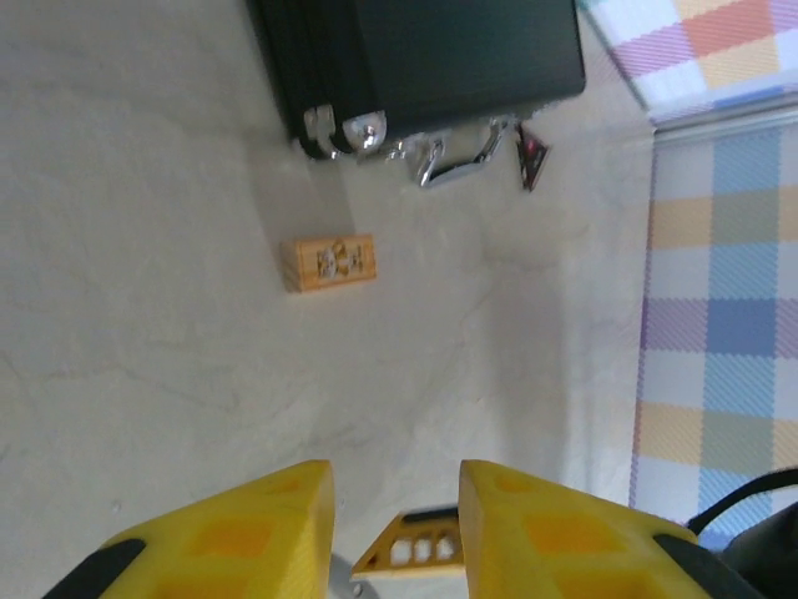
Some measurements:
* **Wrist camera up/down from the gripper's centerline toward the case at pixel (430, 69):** up
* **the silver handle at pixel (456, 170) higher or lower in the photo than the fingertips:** higher
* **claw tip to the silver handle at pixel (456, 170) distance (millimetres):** 322
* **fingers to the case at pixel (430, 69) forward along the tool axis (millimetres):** 225
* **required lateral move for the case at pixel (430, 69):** right
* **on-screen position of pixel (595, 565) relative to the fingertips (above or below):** below
